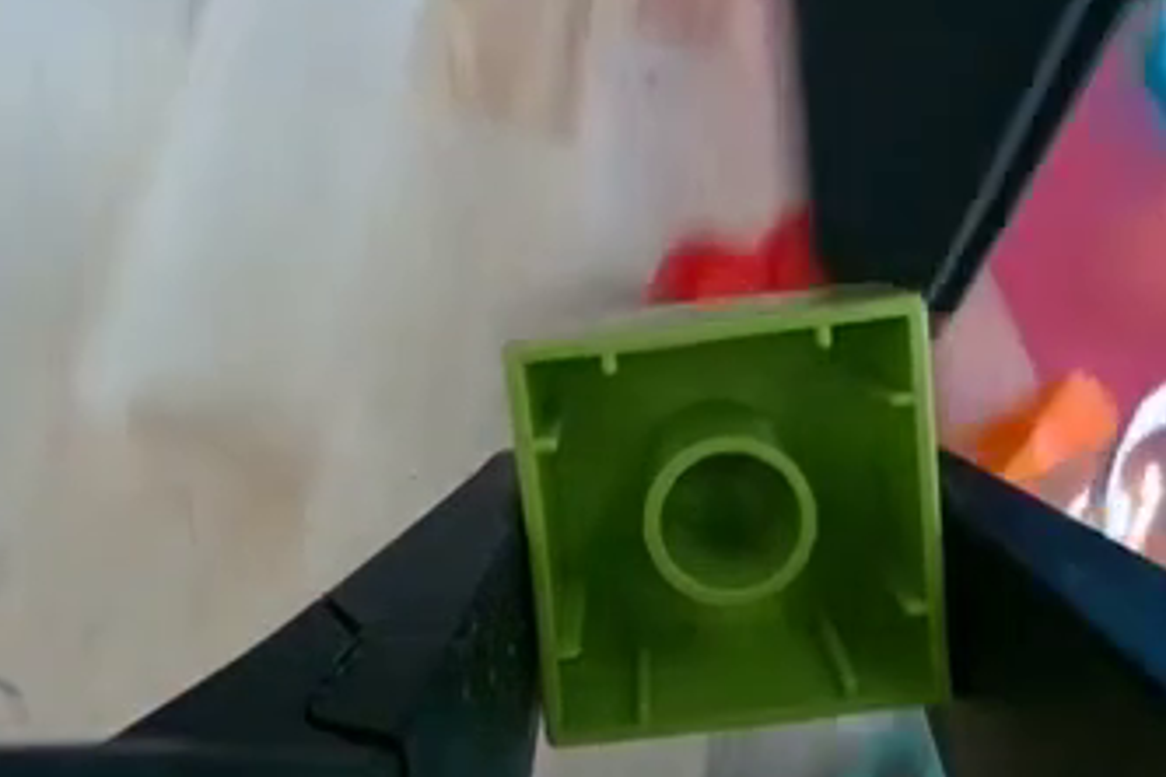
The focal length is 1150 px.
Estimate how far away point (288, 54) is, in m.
0.244
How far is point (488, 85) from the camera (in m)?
0.267
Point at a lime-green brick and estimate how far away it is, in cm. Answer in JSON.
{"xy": [726, 519], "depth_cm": 9.5}
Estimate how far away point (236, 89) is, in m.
0.234
